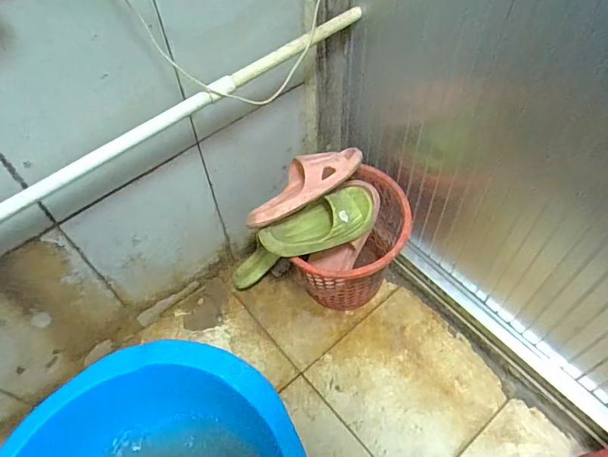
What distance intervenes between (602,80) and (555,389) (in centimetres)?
56.8

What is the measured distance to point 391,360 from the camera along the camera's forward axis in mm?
915

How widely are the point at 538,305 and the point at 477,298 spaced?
0.118m

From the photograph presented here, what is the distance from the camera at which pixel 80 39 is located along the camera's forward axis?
1.794 ft

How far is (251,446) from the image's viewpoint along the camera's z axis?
53.9cm

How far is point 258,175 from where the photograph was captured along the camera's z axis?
94.7 cm

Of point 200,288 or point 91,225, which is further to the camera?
point 200,288

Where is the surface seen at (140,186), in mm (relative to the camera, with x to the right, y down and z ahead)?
(-269, -69, 756)

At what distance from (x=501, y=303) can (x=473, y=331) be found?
8.5 cm

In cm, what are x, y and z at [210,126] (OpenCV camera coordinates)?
(-15.4, -16.8, 76.0)

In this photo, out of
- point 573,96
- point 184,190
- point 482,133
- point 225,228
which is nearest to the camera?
point 573,96

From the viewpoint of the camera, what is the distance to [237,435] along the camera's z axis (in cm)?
54.7

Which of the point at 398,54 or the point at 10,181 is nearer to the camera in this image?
the point at 10,181

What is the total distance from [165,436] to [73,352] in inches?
17.15

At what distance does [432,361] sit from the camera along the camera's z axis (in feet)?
2.986

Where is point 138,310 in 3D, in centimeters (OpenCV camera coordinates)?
(-33.5, 16.5, 92.7)

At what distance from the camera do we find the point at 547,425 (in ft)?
2.720

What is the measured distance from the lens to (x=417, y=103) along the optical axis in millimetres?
744

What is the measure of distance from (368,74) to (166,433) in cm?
62.9

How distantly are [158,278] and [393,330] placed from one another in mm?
487

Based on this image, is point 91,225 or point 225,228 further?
point 225,228

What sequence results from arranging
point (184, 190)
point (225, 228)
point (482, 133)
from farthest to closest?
point (225, 228) → point (184, 190) → point (482, 133)

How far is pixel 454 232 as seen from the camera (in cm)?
85.8
